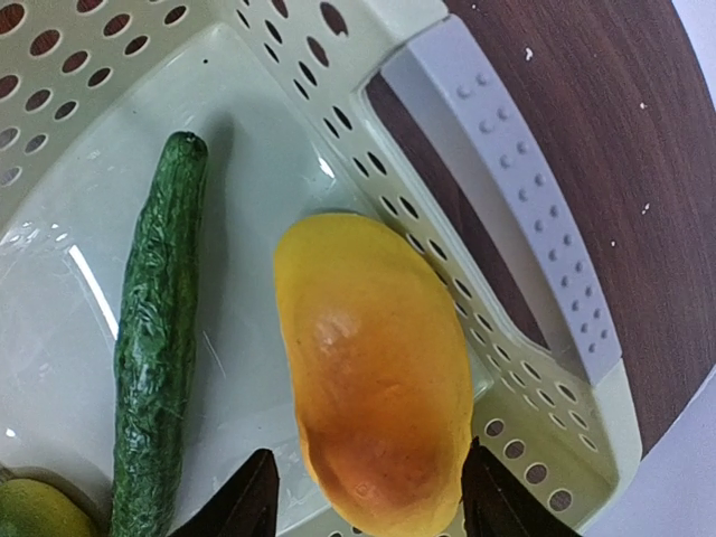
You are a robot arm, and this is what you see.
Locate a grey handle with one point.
(x=503, y=190)
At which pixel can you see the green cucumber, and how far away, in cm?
(x=157, y=347), 10.1 cm
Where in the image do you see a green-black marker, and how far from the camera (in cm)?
I can't find the green-black marker in this picture.
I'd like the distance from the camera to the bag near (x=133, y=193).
No bag in view, so I can't say.
